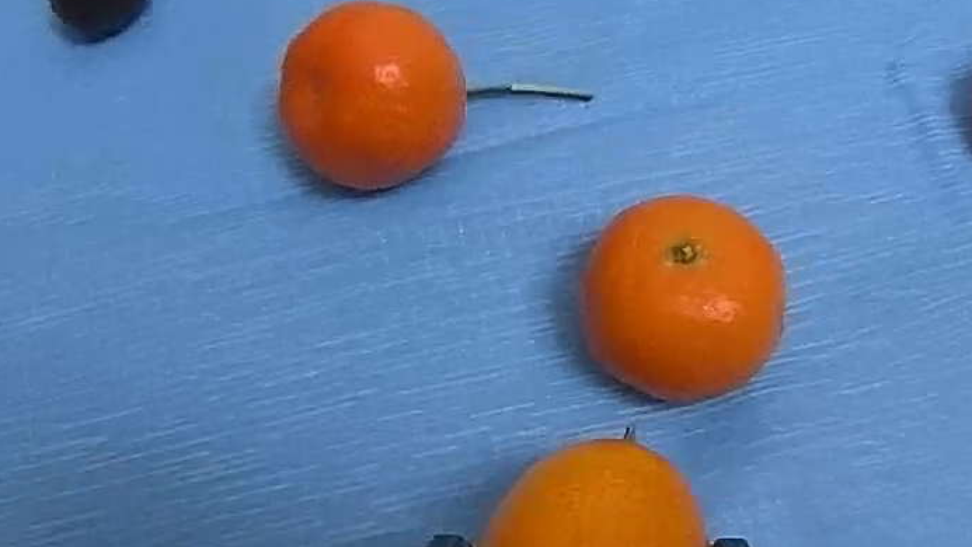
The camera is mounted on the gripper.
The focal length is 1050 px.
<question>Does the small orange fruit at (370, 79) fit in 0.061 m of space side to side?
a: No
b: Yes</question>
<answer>b</answer>
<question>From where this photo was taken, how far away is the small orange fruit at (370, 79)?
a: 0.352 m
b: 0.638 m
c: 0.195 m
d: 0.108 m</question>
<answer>c</answer>
